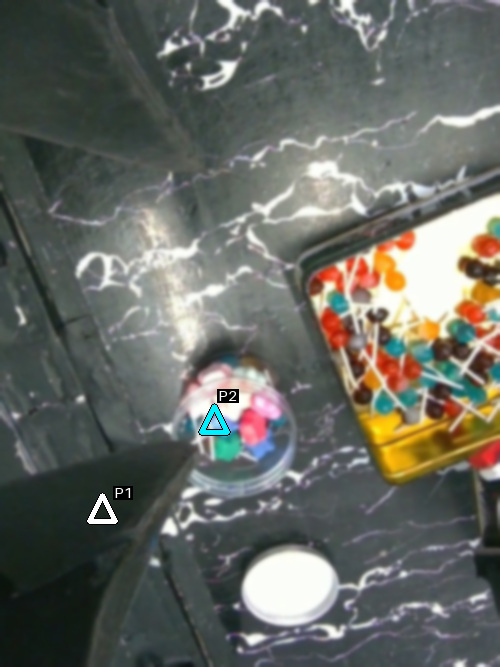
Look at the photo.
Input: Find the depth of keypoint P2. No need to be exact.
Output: about 33 cm
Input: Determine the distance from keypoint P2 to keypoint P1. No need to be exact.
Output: about 22 cm
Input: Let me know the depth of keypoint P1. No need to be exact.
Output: about 10 cm
